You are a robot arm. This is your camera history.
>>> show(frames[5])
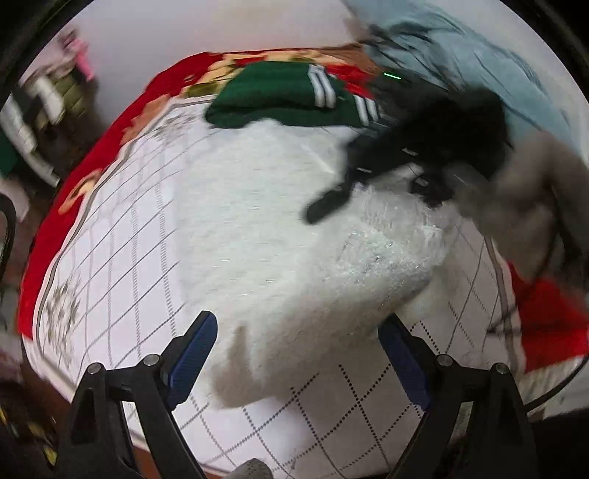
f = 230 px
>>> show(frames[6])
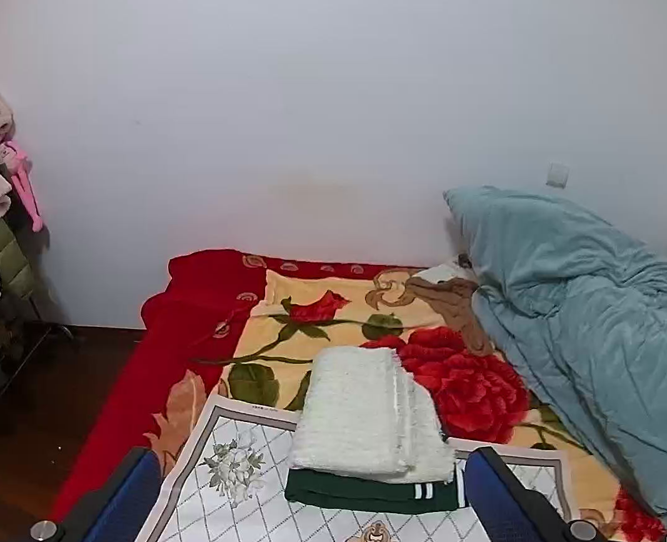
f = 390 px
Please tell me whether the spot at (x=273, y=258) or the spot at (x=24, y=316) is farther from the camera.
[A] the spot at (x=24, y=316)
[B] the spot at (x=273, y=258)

A

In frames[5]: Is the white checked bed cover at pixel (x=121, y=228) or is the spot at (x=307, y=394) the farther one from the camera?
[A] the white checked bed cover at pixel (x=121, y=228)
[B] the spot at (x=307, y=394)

A

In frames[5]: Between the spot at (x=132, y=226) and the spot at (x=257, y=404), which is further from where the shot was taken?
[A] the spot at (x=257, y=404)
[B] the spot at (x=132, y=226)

B

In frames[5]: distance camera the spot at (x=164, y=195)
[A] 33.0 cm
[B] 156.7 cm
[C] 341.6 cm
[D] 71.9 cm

A

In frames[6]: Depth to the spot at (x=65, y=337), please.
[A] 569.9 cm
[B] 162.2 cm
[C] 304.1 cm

B

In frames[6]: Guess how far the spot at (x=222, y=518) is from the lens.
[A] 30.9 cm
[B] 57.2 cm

B

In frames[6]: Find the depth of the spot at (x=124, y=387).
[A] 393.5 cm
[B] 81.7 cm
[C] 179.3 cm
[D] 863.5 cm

B

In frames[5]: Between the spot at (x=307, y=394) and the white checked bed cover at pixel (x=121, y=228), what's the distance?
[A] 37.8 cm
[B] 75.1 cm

A

